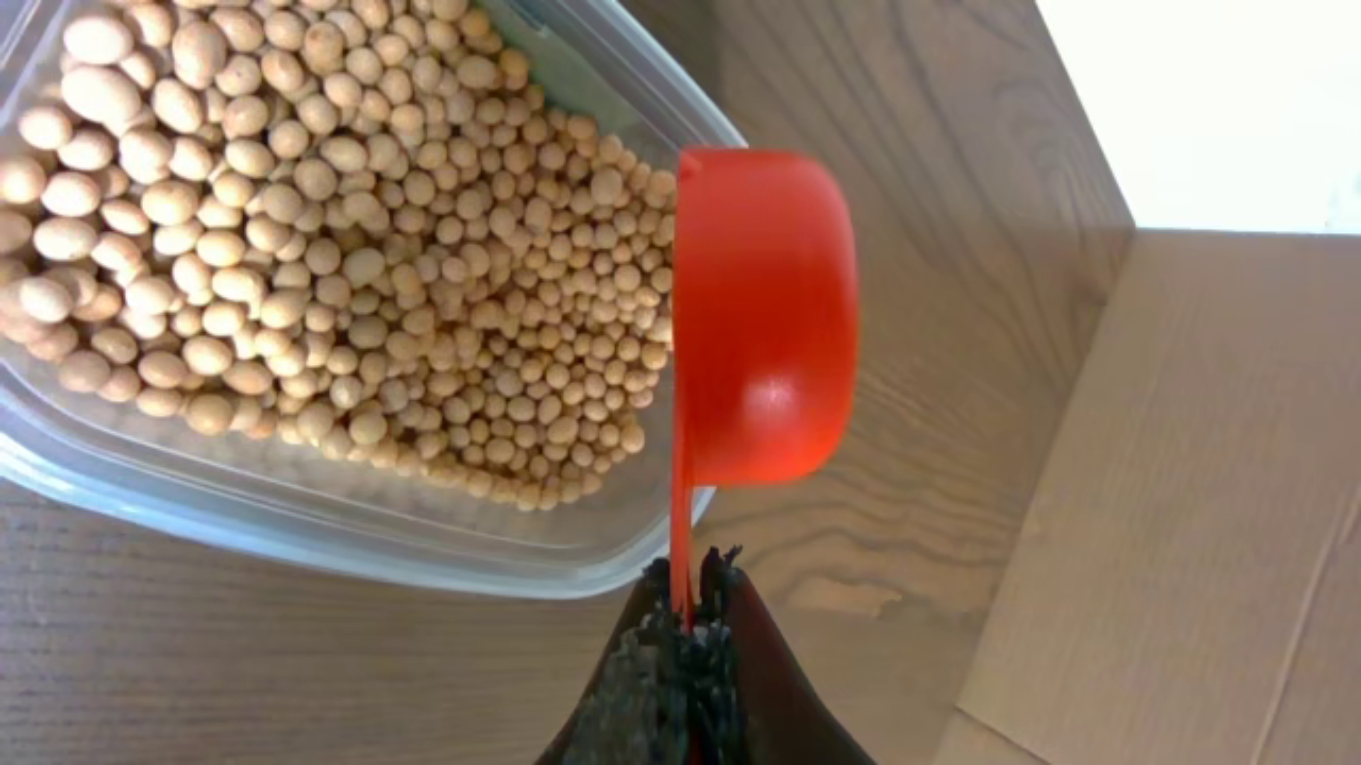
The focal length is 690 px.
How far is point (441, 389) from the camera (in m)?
0.166
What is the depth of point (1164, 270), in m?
0.536
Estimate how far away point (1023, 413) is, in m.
0.497
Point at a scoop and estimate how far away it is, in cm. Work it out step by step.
Location: (762, 298)
Endpoints: (676, 386), (850, 388)
Size in pixels = sqrt((850 - 676)^2 + (388 - 386)^2) = 174 px
Physical size ≈ 2.6 cm
Distance = focal length * physical size / size in pixels = 690 * 2.6 / 174 = 10.3 cm
